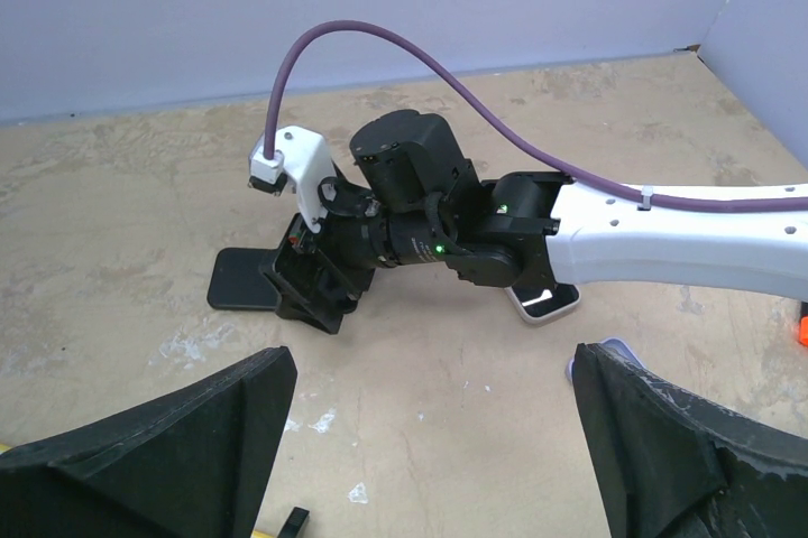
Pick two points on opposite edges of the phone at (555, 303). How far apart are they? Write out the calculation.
Physical size ≈ 7.1 cm
Edge pixels: (515, 306), (578, 302)
Size in pixels = √((578 − 515)² + (306 − 302)²) = 63 px
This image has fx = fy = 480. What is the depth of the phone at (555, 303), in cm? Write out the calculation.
Depth = focal length × physical size ÷ size in pixels = 480 × 7.1 ÷ 63 = 54.1 cm
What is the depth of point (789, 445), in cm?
7.3
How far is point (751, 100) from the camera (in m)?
0.849
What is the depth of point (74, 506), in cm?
6.3
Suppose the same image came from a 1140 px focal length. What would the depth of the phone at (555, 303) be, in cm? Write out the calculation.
Depth = focal length × physical size ÷ size in pixels = 1140 × 7.1 ÷ 63 = 128.5 cm
